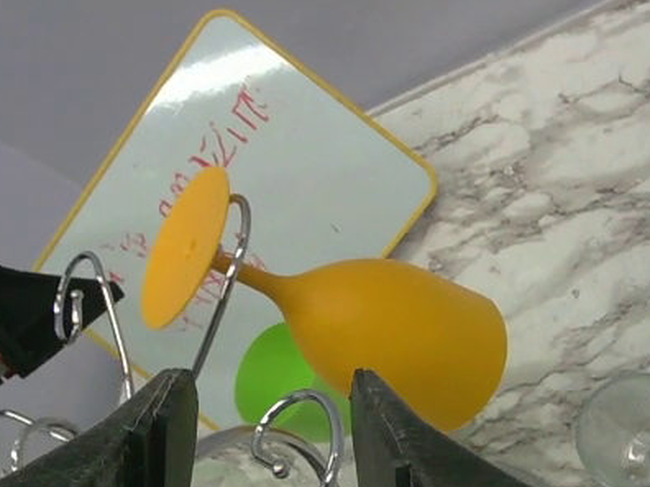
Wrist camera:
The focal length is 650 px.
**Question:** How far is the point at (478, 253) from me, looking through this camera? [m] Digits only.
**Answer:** 0.600

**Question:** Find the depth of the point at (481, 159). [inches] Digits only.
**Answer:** 25.6

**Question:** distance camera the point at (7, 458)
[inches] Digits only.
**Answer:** 12.0

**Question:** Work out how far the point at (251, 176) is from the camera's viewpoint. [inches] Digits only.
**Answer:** 25.1

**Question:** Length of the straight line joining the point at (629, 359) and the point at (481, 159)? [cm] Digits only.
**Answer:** 25.5

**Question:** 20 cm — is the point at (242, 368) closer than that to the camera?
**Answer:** no

